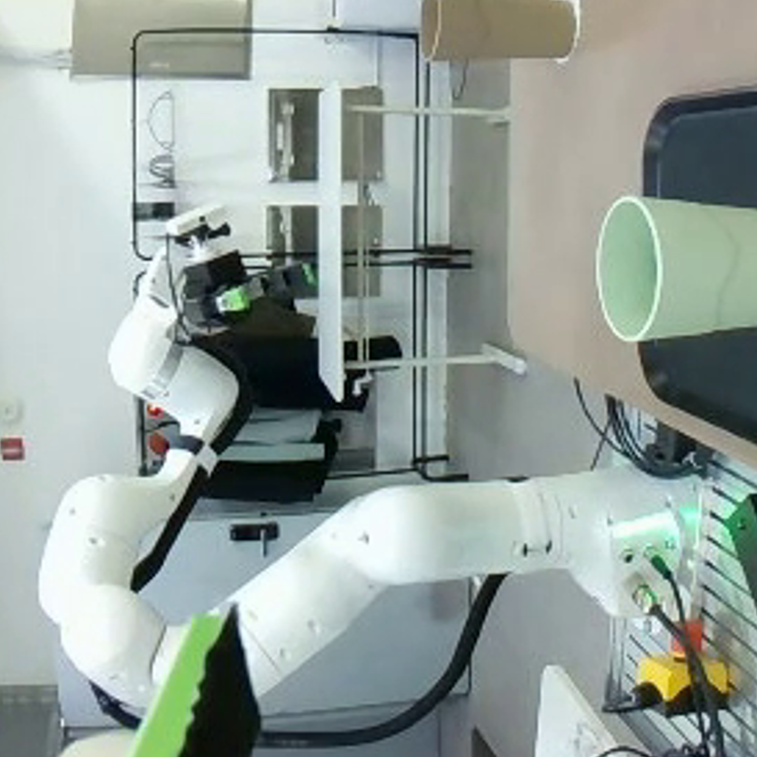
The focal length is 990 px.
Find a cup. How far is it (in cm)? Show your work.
Location: (683, 270)
Edges: (732, 209), (732, 328)
Apparent span = 328 - 209 = 119 px
Real span ≈ 7.2 cm
Depth = focal length * real span / apparent span = 990 * 7.2 / 119 = 59.9 cm
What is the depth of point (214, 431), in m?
1.274
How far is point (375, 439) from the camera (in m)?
4.513
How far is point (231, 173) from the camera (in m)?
4.253
